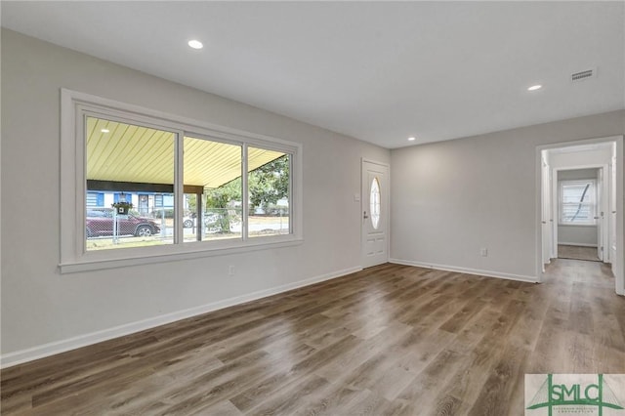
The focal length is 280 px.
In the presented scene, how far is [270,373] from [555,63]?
3.75 metres

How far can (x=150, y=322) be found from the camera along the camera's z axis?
2.89 metres

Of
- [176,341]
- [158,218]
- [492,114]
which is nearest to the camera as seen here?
[176,341]

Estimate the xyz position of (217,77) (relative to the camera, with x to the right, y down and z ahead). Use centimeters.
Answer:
(-101, -139, 298)

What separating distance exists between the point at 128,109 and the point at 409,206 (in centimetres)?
525

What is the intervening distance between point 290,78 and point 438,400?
3061 mm

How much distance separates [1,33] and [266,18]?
2081 millimetres

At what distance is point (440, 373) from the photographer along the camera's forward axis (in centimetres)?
209

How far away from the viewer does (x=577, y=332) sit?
108 inches

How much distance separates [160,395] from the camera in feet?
6.08

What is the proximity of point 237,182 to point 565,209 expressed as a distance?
1031 cm

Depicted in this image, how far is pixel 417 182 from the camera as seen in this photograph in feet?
19.7

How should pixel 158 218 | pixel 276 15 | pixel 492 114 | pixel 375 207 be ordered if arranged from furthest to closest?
pixel 375 207 → pixel 492 114 → pixel 158 218 → pixel 276 15

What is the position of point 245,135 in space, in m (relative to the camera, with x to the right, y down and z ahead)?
(-0.89, -0.97, 3.73)

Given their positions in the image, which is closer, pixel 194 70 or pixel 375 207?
pixel 194 70

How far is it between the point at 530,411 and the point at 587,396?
51 cm

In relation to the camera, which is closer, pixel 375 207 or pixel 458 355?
pixel 458 355

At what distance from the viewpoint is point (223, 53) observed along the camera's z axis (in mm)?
2512

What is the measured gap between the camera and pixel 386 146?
6.20 m

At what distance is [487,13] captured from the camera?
1988 millimetres

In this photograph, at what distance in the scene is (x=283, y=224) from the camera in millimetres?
4352

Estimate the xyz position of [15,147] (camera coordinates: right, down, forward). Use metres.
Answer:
(-2.36, -0.48, 2.23)

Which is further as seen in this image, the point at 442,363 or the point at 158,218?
the point at 158,218
